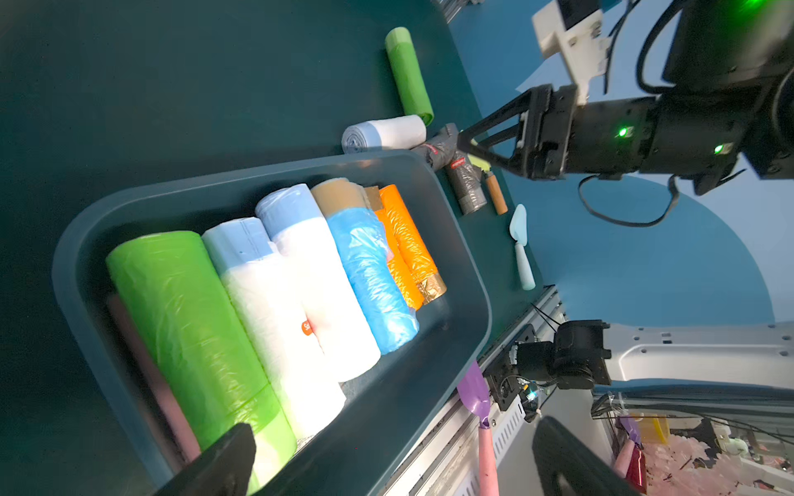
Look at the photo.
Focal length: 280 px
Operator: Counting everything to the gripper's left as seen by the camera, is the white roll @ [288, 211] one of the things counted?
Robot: Yes
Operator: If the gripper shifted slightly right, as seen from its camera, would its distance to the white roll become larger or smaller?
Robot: Larger
